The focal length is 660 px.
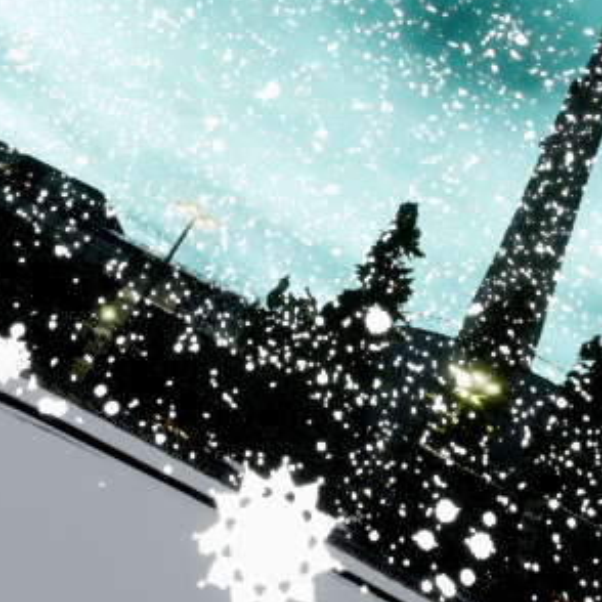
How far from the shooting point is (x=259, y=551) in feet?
3.00

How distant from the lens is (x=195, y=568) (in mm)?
9566

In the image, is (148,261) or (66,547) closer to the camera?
(66,547)

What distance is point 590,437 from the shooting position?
37215 millimetres

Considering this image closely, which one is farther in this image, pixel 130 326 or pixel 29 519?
pixel 130 326

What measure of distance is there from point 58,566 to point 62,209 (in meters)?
36.1

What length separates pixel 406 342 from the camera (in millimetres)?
46773

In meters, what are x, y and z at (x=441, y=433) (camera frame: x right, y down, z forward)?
(7.66, 6.67, 37.31)

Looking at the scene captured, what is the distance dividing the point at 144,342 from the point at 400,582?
13.3 metres

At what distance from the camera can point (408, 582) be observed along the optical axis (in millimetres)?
25381

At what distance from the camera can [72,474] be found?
11.1 m

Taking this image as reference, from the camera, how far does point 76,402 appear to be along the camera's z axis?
22214 mm

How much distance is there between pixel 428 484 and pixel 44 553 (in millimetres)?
26277

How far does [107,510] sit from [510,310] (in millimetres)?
31752

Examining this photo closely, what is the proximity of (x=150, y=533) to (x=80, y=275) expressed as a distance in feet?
61.6

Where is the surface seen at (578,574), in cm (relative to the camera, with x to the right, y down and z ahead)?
(1023, 959, 2620)

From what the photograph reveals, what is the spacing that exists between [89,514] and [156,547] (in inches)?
39.8

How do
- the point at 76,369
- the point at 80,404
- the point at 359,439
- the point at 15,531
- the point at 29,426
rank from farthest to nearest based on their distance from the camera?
the point at 76,369
the point at 359,439
the point at 80,404
the point at 29,426
the point at 15,531

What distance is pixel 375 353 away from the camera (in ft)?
142

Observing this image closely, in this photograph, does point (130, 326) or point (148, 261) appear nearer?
point (130, 326)

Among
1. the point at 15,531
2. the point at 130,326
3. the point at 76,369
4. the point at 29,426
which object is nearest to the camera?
the point at 15,531

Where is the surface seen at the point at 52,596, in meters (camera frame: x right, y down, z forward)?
(-1.83, 2.10, 5.54)

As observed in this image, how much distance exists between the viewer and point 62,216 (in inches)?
1556
